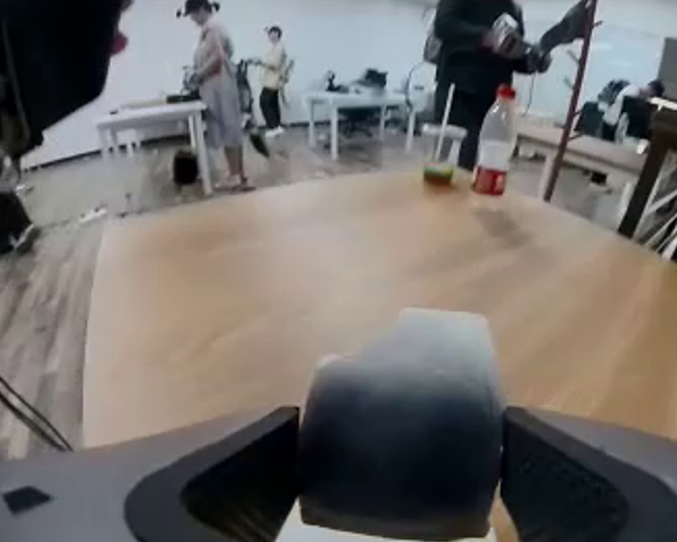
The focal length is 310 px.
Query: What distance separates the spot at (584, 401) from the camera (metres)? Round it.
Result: 0.22 m.
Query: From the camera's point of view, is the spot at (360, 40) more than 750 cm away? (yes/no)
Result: No.
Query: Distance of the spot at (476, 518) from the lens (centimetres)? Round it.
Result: 8 cm.
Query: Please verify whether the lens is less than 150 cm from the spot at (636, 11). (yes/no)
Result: No.
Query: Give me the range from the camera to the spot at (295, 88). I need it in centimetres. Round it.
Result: 571 cm.
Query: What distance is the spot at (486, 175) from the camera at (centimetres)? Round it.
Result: 53 cm.
